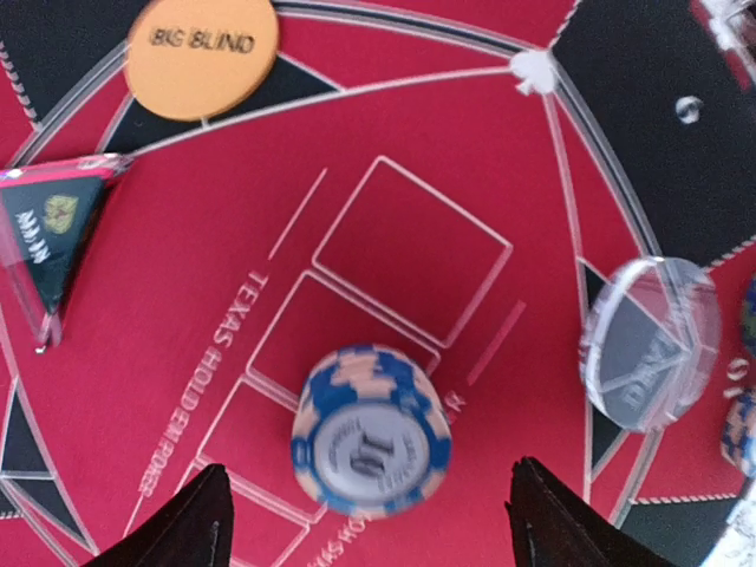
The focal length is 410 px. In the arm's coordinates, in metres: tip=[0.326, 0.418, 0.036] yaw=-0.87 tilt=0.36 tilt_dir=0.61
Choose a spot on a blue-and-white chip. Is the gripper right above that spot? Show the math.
Blue-and-white chip: pixel (371, 437)
Where the gripper would land: (372, 485)
Error right in the image ≈ 0.000 m
Error up in the image ≈ 0.014 m
Image right, in the arm's axes = (cos(yaw), sin(yaw)) = (cos(-0.87), sin(-0.87)) = (0.645, -0.764)
Image up, in the arm's axes = (-sin(yaw), cos(yaw)) = (0.764, 0.645)
Move = error right · image right + error up · image up = 0.000 · (0.645, -0.764) + 0.014 · (0.764, 0.645) = (0.011, 0.009) m
Goal = tip + move = (0.326, 0.418) + (0.011, 0.009) = (0.337, 0.427) m
Length of the move = √(0.011² + 0.009²) = 0.014 m
Lined up (within 0.02 m)? 0.014 < 0.02, so yes
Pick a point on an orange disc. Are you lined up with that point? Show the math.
Orange disc: pixel (201, 53)
Where the gripper would land: (372, 485)
Error right in the image ≈ -0.048 m
Error up in the image ≈ 0.117 m
Image right, in the arm's axes = (cos(yaw), sin(yaw)) = (cos(-0.87), sin(-0.87)) = (0.645, -0.764)
Image up, in the arm's axes = (-sin(yaw), cos(yaw)) = (0.764, 0.645)
Move = error right · image right + error up · image up = -0.048 · (0.645, -0.764) + 0.117 · (0.764, 0.645) = (0.058, 0.112) m
Goal = tip + move = (0.326, 0.418) + (0.058, 0.112) = (0.384, 0.530) m
Length of the move = √(0.058² + 0.112²) = 0.126 m
Lined up (within 0.02 m)? 0.126 ≥ 0.02, so no
